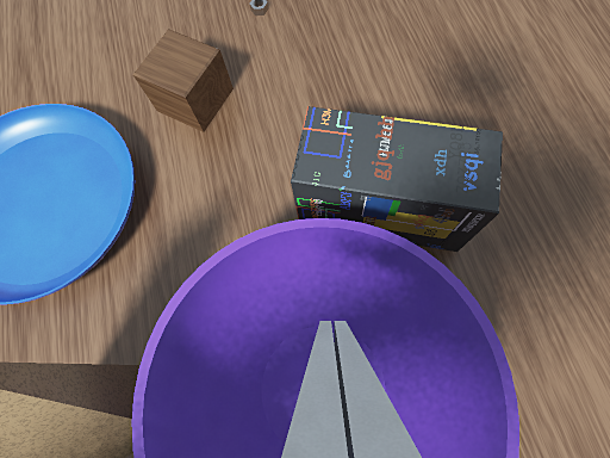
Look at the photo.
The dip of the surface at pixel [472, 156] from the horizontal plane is 0°.
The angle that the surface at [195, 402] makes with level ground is 61°.
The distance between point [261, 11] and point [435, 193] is 22.9 cm.
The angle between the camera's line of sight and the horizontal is 70°.
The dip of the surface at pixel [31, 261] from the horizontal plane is 0°.
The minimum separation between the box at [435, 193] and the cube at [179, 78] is 8.5 cm.
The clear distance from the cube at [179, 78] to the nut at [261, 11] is 7.1 cm.
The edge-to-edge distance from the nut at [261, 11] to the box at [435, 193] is 14.5 cm.
